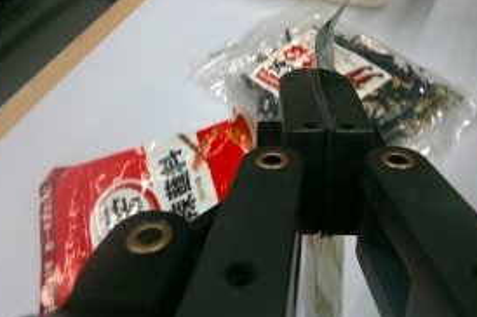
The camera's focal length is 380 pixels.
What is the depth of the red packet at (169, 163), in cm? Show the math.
Physical size ≈ 21.1 cm
Endpoints: (42, 247), (241, 117)
Size in pixels = √((241 − 42)² + (247 − 117)²) = 238 px
Distance = focal length × physical size ÷ size in pixels = 380 × 21.1 ÷ 238 = 33.7 cm
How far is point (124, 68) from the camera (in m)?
0.48
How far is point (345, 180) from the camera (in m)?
0.09
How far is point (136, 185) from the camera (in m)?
0.37
